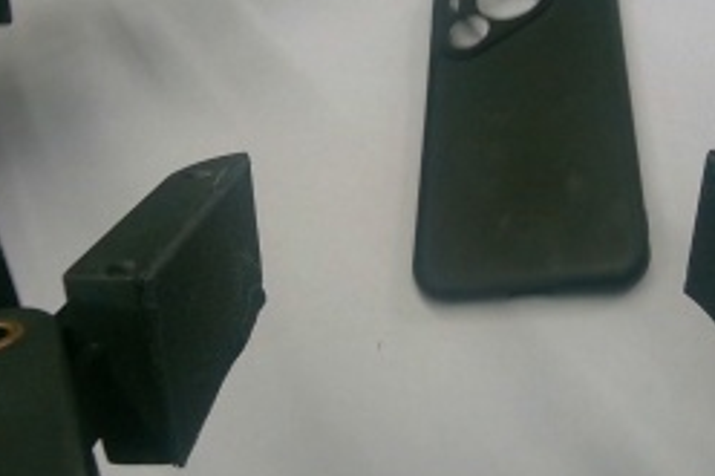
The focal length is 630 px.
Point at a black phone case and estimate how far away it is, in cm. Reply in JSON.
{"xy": [531, 226], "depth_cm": 20.8}
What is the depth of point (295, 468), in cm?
20.1
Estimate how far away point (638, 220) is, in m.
0.198
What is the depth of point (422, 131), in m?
0.254
